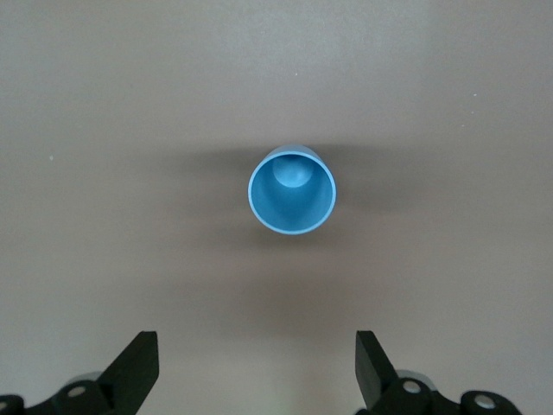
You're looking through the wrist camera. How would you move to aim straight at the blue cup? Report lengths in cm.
right by 2.6 cm, up by 7.1 cm

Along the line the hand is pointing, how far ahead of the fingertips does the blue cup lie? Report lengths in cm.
approx. 24.4 cm

